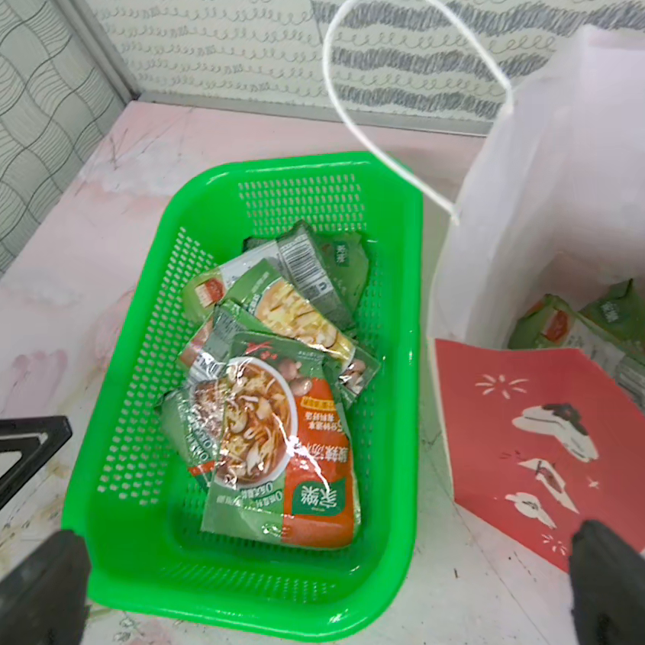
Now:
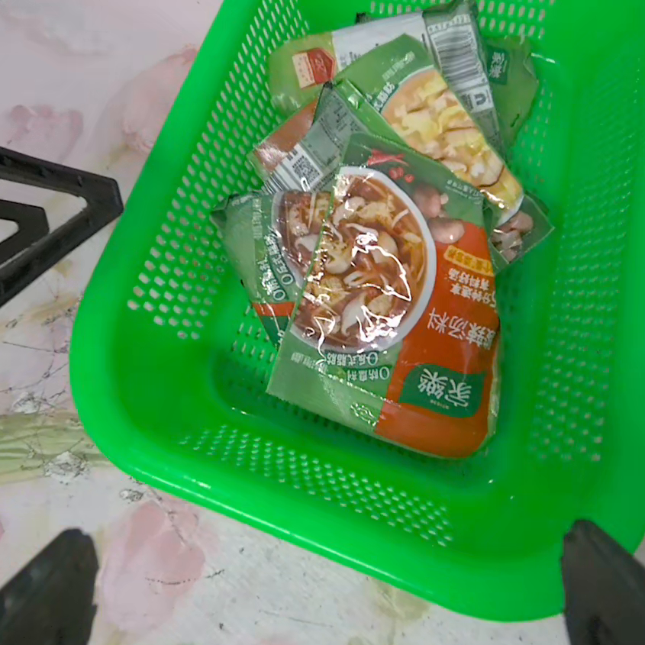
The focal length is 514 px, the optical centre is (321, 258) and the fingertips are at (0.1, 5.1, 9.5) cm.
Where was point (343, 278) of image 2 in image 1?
[243, 434]
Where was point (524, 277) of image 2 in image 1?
[372, 403]
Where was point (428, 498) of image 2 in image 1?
[324, 581]
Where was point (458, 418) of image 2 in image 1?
[333, 516]
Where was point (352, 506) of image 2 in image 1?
[270, 596]
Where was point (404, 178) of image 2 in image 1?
[271, 357]
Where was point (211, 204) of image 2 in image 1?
[153, 403]
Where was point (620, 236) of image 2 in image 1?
[413, 360]
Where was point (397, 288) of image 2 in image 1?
[276, 434]
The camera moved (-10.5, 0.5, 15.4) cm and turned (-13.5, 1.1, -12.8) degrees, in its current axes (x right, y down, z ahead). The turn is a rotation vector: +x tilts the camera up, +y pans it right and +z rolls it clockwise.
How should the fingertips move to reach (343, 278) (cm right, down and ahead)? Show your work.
Match in image 1: (243, 434)
Lens distortion: small
With the camera's turn undone = (243, 434) rotated by (13.5, -1.1, 12.8) degrees = (214, 287)
Disparity in x = 214 - 343 = -129 px
Pixels from centre = 214 - 321 = -107 px
Depth = (focal length · move right - pixels from centre · move ahead) / disparity = (514 · (-10.5) - (-107) · 15.4) / (-129) = (-5397 - (-1647.8)) / (-129) = -3749.2 / (-129) = 29.1 cm
Right of the camera = (x - centre x) · depth / focal length = (343 - 321) · 29.1 / 514 = 1.2 cm
Down from the camera = (y - centre y) · depth / focal length = (278 - 258) · 29.1 / 514 = 1.1 cm
From the fingertips = (right, down, depth) - fingertips = (1.2, 1.1, 29.1) - (0.1, 5.1, 9.5) = (1.1, -4.0, 19.6) cm
If I closed now, would that point be between the fingertips? no
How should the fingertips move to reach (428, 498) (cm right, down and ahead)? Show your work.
Match in image 1: (324, 581)
Lens distortion: small
With the camera's turn undone = (324, 581) rotated by (13.5, -1.1, 12.8) degrees = (263, 425)
Disparity in x = 263 - 428 = -165 px
Pixels from centre = 263 - 321 = -58 px
Depth = (focal length · move right - pixels from centre · move ahead) / disparity = (514 · (-10.5) - (-58) · 15.4) / (-165) = (-5397 - (-893.2)) / (-165) = -4503.8 / (-165) = 27.3 cm
Right of the camera ≈ 5.7 cm
Down from the camera ≈ 11.9 cm
From the fingertips = (right, down, depth) - fingertips = (5.7, 11.9, 27.3) - (0.1, 5.1, 9.5) = (5.6, 6.8, 17.8) cm
If I closed now, would that point be between the fingertips? no
